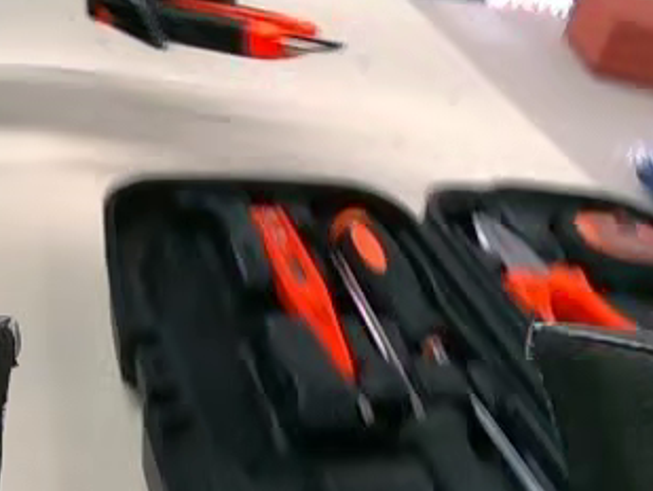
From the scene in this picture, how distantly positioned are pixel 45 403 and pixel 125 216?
0.099 metres

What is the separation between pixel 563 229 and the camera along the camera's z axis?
40.7 centimetres

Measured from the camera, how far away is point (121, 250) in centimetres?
31.3

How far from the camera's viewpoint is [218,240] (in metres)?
0.351

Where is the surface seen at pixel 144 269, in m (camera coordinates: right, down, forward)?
(-0.071, 0.009, 0.320)

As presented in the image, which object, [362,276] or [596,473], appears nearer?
[596,473]

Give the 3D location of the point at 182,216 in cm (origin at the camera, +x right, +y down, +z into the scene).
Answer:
(-6.2, -1.2, 35.8)

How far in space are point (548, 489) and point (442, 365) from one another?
0.191ft

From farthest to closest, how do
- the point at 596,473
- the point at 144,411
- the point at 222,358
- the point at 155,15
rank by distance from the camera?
the point at 155,15
the point at 222,358
the point at 144,411
the point at 596,473

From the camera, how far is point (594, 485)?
0.297 feet

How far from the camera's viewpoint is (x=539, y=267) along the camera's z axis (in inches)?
14.88

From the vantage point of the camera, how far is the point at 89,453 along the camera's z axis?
249 mm

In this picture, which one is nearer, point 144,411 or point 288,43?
point 144,411

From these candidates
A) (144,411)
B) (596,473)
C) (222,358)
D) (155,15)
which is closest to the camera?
(596,473)

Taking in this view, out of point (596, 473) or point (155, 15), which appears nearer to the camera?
point (596, 473)

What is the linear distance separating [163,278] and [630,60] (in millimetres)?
514

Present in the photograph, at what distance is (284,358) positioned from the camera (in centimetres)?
28.5

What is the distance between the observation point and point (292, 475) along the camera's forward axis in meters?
0.250

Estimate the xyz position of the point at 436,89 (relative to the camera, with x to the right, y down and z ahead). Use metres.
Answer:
(0.076, -0.109, 0.616)

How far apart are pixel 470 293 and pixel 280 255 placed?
77 millimetres

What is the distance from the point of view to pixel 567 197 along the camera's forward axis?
44.6 cm

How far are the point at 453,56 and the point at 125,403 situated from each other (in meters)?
0.499

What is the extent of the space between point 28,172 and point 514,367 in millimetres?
232
